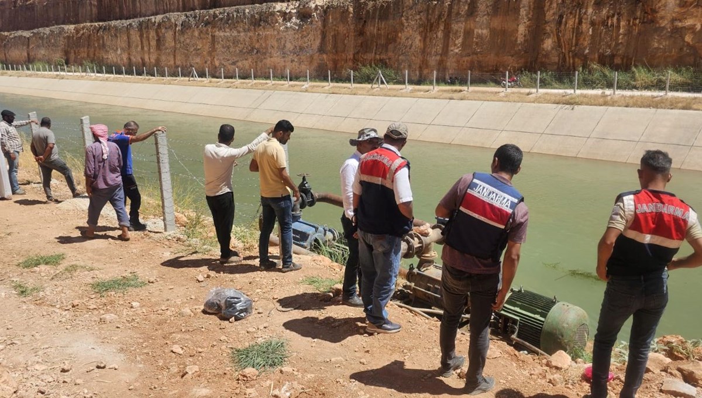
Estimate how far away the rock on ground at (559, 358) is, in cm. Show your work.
Edges: (546, 361), (572, 361)
Actual span ≈ 23.6 cm
Span in pixels = 572 − 546 = 26 px
Focal length ≈ 550 px
Depth = focal length × actual span / span in pixels = 550 × 23.6 / 26 = 499.2 cm
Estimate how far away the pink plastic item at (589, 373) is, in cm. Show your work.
Edges: (584, 369), (612, 379)
Actual span ≈ 26.2 cm
Span in pixels = √((612 − 584)² + (379 − 369)²) = 30 px
Depth = focal length × actual span / span in pixels = 550 × 26.2 / 30 = 480.3 cm
